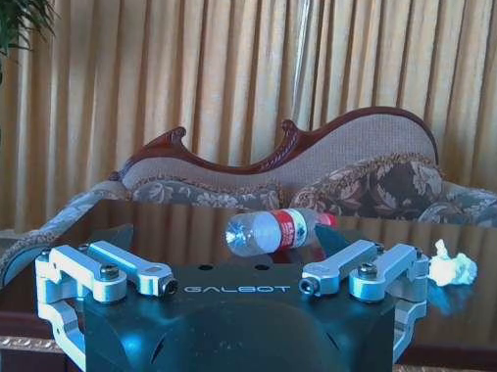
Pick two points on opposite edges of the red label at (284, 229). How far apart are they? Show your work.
True span ≈ 5.8 cm
Edge pixels: (281, 209), (287, 248)
Apparent span = √((287 - 281)² + (248 - 209)²) = 39 px
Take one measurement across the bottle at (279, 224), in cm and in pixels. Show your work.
True span ≈ 6.0 cm
Edge pixels: (278, 210), (283, 250)
Apparent span = √((283 - 278)² + (250 - 210)²) = 40 px
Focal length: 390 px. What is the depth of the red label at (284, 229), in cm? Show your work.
Distance = focal length × true span / apparent span = 390 × 5.8 / 39 = 58.0 cm
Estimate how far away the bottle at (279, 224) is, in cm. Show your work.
Distance = focal length × true span / apparent span = 390 × 6.0 / 40 = 58.5 cm
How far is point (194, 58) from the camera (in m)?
2.45
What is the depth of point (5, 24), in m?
1.69
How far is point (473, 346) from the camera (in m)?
0.39
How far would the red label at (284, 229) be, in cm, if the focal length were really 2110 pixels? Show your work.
Distance = focal length × true span / apparent span = 2110 × 5.8 / 39 = 313.8 cm
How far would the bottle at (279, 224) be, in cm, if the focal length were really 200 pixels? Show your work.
Distance = focal length × true span / apparent span = 200 × 6.0 / 40 = 30.0 cm
